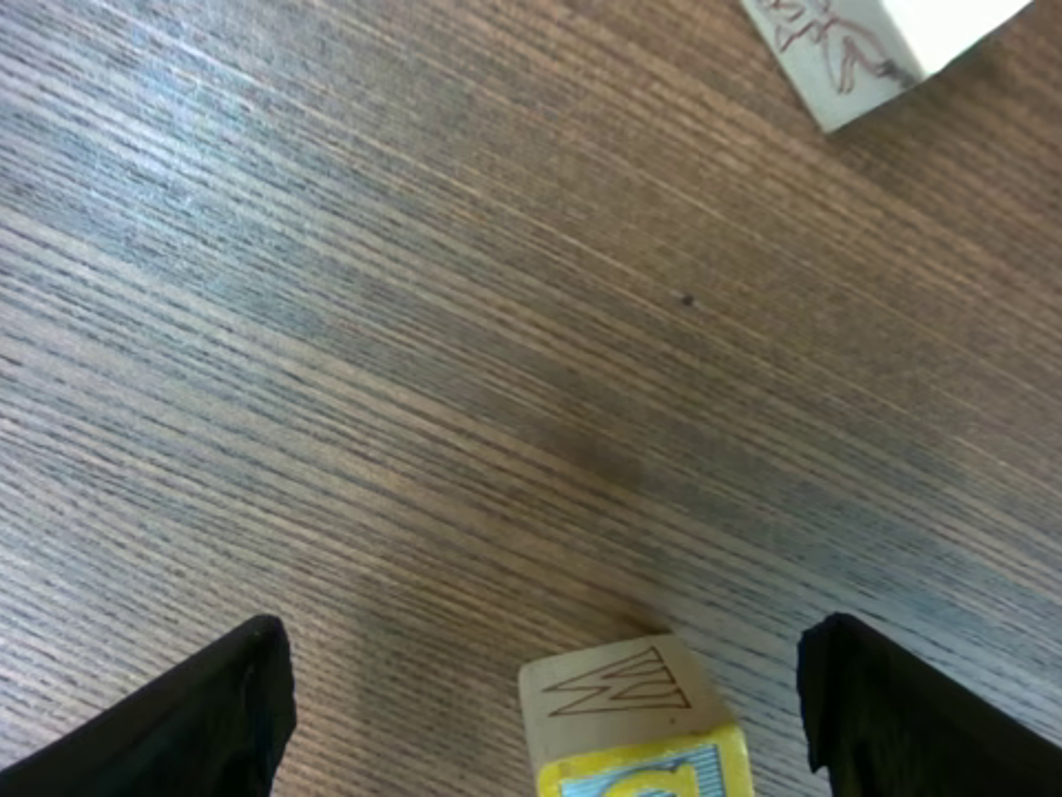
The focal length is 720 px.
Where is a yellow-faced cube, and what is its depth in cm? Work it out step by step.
Location: (629, 720)
Endpoints: (525, 716), (731, 716)
Apparent span = 731 − 525 = 206 px
True span ≈ 3.1 cm
Depth = focal length × true span / apparent span = 720 × 3.1 / 206 = 10.8 cm
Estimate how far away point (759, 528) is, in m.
0.131
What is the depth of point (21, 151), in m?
0.111
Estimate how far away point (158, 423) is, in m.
0.116
